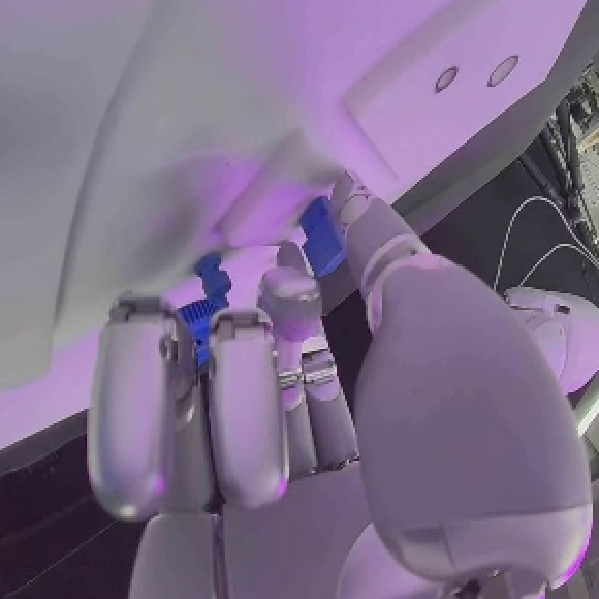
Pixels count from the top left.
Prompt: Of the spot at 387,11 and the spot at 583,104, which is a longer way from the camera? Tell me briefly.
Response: The spot at 583,104, I'd say.

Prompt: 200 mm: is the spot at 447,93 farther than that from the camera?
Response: No

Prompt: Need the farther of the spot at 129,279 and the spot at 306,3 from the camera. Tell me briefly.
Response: the spot at 129,279

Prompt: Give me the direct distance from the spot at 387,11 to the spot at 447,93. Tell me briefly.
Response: They're about 61 mm apart.

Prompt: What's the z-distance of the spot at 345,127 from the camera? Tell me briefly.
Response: It's about 112 mm away.

